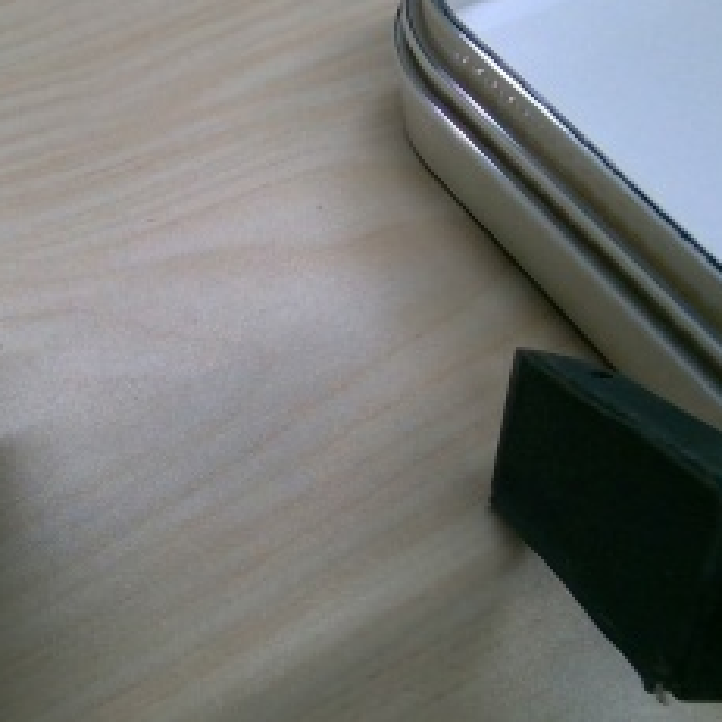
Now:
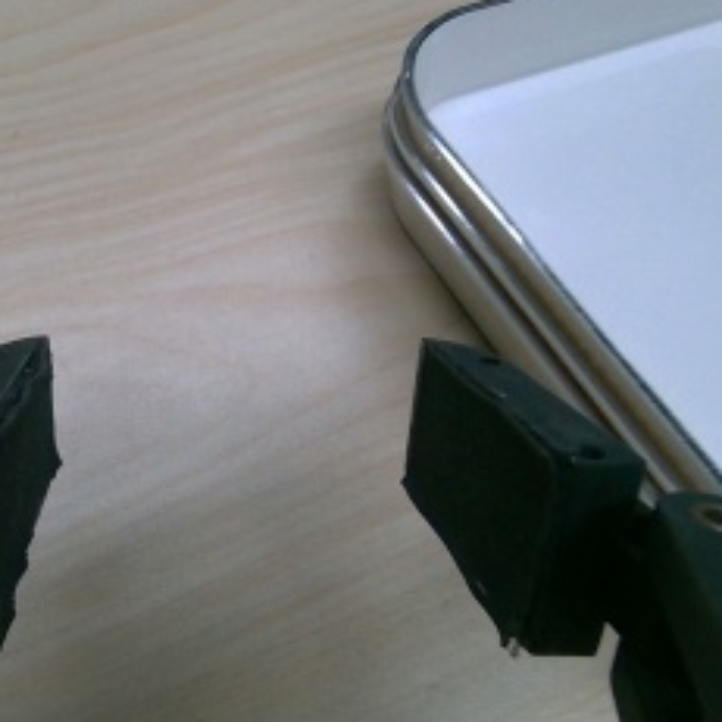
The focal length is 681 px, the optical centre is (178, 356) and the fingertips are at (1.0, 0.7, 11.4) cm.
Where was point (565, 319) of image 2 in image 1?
[662, 251]
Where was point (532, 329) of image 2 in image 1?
[614, 270]
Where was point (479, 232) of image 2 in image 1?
[536, 157]
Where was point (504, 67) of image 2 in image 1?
out of view
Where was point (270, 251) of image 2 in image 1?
[268, 205]
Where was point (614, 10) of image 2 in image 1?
out of view
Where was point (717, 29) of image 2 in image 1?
out of view
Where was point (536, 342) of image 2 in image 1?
[619, 286]
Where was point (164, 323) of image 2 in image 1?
[148, 301]
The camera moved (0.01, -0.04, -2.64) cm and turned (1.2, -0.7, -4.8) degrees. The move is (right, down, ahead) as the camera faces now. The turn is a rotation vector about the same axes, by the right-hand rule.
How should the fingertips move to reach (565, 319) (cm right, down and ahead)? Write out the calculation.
Same point in image 1: (662, 251)
Lens distortion: small
Corrected for the turn = (662, 251) rotated by (-1.2, 0.7, 4.8) degrees = (680, 306)
Parallax in x = 680 - 565 = 115 px
Pixels from centre = 680 - 178 = 502 px
Depth = (focal length * move right - pixels from centre * move ahead) / parallax = (681 * 0.01 - 502 * (-2.64)) / 115 = (6.81 - (-1325.28)) / 115 = 1332.09 / 115 = 11.6 cm
Right of the camera = (x - centre x) * depth / focal length = (565 - 178) * 11.6 / 681 = 6.6 cm
Down from the camera = (y - centre y) * depth / focal length = (319 - 356) * 11.6 / 681 = -0.6 cm
From the fingertips = (right, down, depth) - fingertips = (6.6, -0.6, 11.6) - (1.0, 0.7, 11.4) = (5.6, -1.3, 0.2) cm
If I closed now, would that point be between the fingertips? no
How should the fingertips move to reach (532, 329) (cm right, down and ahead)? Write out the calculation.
Same point in image 1: (614, 270)
Lens distortion: small
Corrected for the turn = (614, 270) rotated by (-1.2, 0.7, 4.8) degrees = (630, 321)
Parallax in x = 630 - 532 = 98 px
Pixels from centre = 630 - 178 = 452 px
Depth = (focal length * move right - pixels from centre * move ahead) / parallax = (681 * 0.01 - 452 * (-2.64)) / 98 = (6.81 - (-1193.28)) / 98 = 1200.09 / 98 = 12.2 cm
Right of the camera = (x - centre x) * depth / focal length = (532 - 178) * 12.2 / 681 = 6.3 cm
Down from the camera = (y - centre y) * depth / focal length = (329 - 356) * 12.2 / 681 = -0.5 cm
From the fingertips = (right, down, depth) - fingertips = (6.3, -0.5, 12.2) - (1.0, 0.7, 11.4) = (5.3, -1.2, 0.8) cm
If I closed now, would that point be between the fingertips? no
